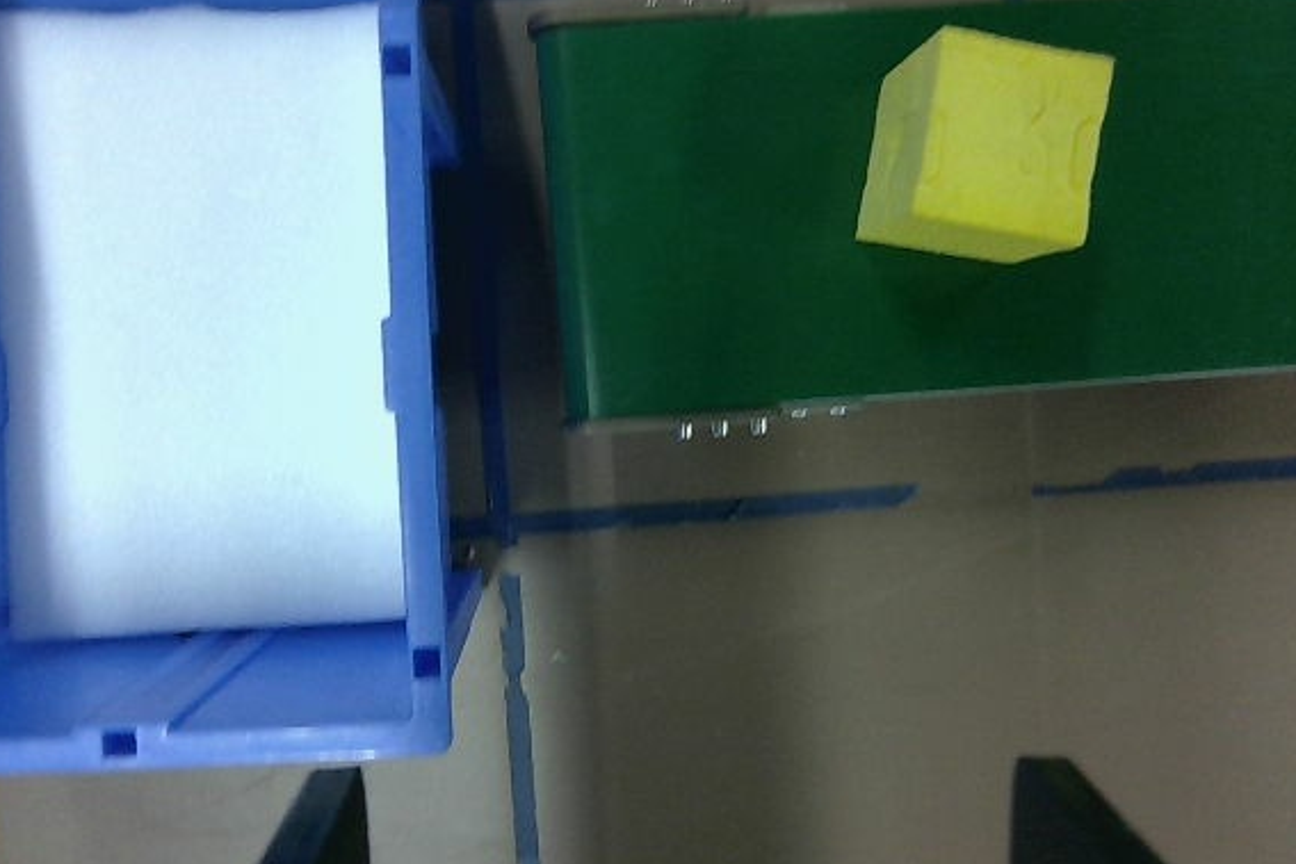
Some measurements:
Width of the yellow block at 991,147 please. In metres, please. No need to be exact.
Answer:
Roughly 0.08 metres.
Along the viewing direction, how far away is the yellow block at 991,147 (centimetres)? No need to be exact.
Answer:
Roughly 35 centimetres.
